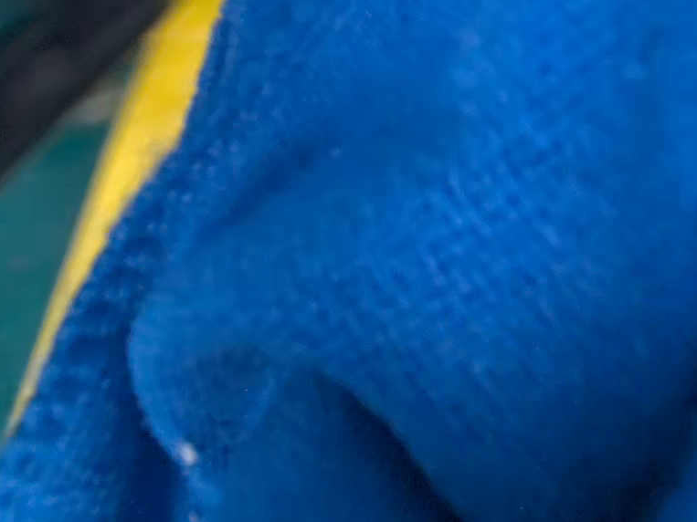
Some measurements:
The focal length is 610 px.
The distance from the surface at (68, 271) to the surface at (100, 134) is 1.0 inches.
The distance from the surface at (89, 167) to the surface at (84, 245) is 0.6 inches.
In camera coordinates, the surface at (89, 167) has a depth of 4.3 inches.
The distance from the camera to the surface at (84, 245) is 4.6 inches.
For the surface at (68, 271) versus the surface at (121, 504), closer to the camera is the surface at (121, 504).
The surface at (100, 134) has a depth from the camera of 4.2 inches.
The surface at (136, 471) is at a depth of 3.7 inches.
